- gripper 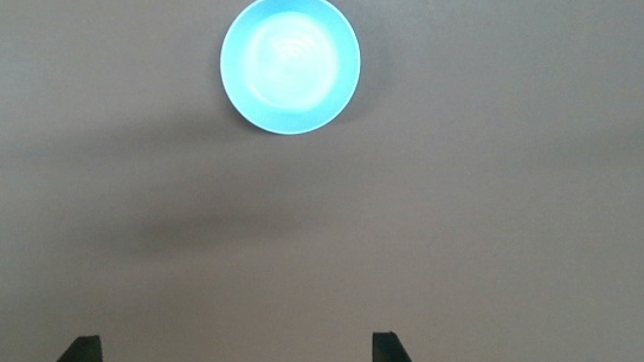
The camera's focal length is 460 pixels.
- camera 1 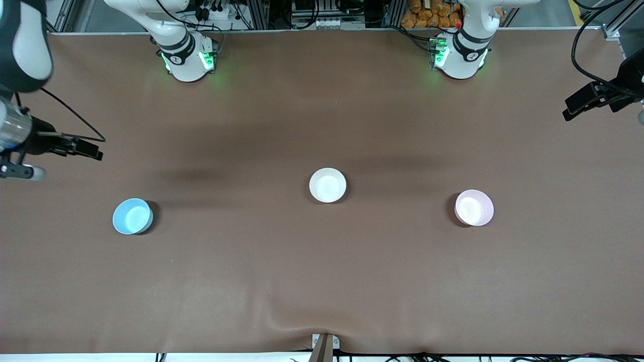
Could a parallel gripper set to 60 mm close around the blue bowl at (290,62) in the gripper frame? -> nope
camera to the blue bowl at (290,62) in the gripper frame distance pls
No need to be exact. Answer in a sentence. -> The camera is separated from the blue bowl at (290,62) in the gripper frame by 427 mm.
